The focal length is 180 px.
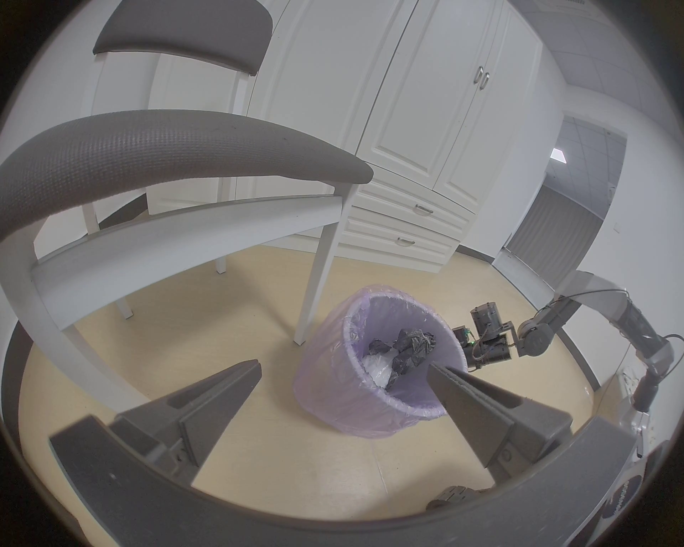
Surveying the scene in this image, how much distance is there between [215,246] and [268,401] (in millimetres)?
364

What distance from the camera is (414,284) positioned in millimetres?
937

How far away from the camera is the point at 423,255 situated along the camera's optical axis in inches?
39.76

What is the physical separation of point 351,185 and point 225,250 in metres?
0.191

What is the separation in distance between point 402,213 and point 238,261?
727mm

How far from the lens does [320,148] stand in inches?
5.27

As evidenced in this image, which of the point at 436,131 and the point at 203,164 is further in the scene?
the point at 436,131

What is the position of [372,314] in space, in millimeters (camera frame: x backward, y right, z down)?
(-340, 57, 76)

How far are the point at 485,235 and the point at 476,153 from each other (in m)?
1.559

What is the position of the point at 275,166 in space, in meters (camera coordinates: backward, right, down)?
(-0.102, -0.042, -0.068)

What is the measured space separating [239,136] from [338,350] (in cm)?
23.4

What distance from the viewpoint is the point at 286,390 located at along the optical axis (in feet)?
1.189

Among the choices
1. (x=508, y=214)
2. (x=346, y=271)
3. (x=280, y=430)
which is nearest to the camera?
(x=280, y=430)

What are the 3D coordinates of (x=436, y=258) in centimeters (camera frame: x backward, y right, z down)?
(-104.6, 57.8, -9.4)

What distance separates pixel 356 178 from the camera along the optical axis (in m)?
0.202

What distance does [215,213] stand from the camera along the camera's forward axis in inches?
4.17

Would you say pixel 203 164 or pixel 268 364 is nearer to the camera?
pixel 203 164

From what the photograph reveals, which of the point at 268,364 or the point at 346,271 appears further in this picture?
the point at 346,271

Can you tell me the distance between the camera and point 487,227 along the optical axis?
1731 millimetres

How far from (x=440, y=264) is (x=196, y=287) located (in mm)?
1248

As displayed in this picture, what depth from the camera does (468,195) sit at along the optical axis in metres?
0.807

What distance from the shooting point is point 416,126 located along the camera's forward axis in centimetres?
56.8

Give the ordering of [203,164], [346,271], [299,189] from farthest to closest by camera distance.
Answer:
1. [346,271]
2. [299,189]
3. [203,164]
